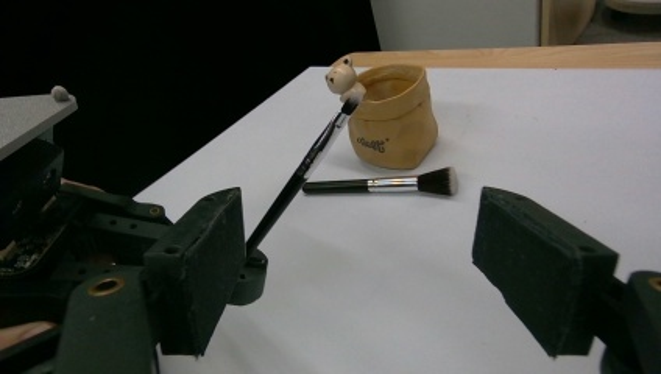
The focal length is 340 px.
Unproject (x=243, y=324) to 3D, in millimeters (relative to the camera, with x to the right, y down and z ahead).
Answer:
(-64, 104, 253)

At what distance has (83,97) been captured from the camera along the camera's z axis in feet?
2.72

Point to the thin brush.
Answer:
(301, 176)

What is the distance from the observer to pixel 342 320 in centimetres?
22.8

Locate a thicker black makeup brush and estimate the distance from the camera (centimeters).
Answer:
[382, 184], 30.3 centimeters

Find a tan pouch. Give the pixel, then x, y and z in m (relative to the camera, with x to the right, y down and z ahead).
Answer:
(395, 117), at (0.054, -0.057, 0.283)

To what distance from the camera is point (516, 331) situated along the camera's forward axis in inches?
7.33

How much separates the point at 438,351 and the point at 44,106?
0.740ft

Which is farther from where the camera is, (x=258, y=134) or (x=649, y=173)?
(x=258, y=134)

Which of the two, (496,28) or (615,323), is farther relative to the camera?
(496,28)

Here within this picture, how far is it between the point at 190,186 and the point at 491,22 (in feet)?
4.43

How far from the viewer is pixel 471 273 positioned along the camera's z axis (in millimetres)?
221

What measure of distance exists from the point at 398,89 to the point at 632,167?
0.19m

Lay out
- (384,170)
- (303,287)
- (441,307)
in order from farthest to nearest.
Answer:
(384,170), (303,287), (441,307)

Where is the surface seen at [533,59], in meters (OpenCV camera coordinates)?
(0.255, -0.158, 0.420)

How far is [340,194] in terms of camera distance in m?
0.33

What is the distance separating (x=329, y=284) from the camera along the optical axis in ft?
0.83

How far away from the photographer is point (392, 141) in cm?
29.7

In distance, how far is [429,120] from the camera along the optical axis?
303mm

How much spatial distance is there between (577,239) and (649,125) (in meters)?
0.28
